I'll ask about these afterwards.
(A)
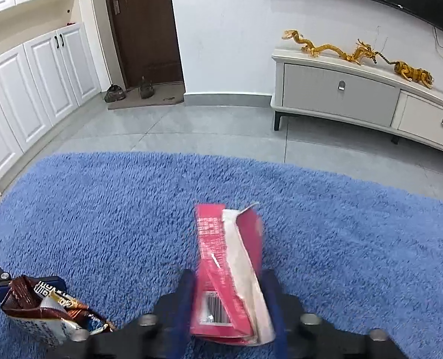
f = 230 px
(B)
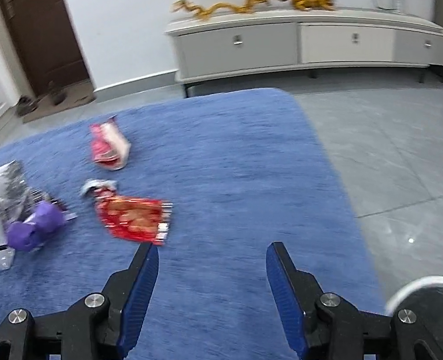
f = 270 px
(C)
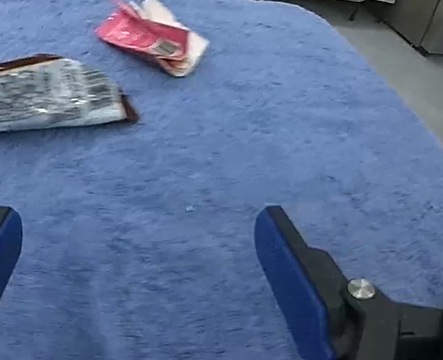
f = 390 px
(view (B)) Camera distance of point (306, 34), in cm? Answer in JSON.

{"answer_cm": 118.1}

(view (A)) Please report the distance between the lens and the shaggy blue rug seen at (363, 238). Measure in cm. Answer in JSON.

{"answer_cm": 13.2}

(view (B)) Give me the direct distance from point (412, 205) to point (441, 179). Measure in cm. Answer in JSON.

{"answer_cm": 23.5}

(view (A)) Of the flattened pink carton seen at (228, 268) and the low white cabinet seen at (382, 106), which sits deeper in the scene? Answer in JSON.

{"answer": "low white cabinet"}

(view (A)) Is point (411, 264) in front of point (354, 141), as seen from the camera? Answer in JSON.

{"answer": true}

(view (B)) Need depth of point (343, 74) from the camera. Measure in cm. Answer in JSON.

{"answer_cm": 146.9}

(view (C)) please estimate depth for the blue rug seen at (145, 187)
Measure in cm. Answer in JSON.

{"answer_cm": 19.6}

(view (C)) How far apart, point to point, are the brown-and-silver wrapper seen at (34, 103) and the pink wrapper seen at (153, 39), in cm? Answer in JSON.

{"answer_cm": 10.8}

